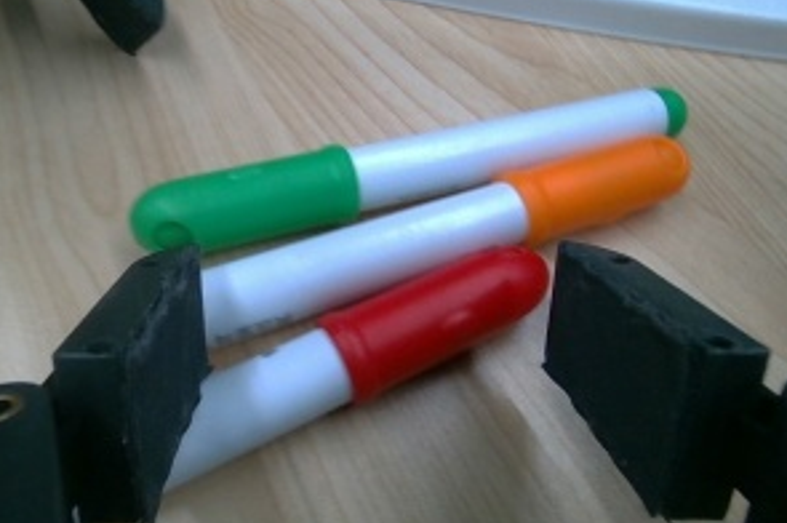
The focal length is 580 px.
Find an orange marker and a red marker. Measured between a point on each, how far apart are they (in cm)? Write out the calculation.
Orange marker: pixel (593, 180), depth: about 12.7 cm
Red marker: pixel (430, 313), depth: about 10.7 cm
Offset in the image plane: about 4.8 cm
Depth offset = 12.7 - 10.7 = 2.0 cm
Distance = sqrt(offset in the image plane^2 + depth offset^2) = sqrt(4.8^2 + 2.0^2) = 5.2 cm
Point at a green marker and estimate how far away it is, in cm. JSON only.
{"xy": [254, 201], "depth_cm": 11.8}
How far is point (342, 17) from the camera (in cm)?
17.6
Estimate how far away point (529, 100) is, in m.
0.160
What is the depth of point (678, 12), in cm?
17.0
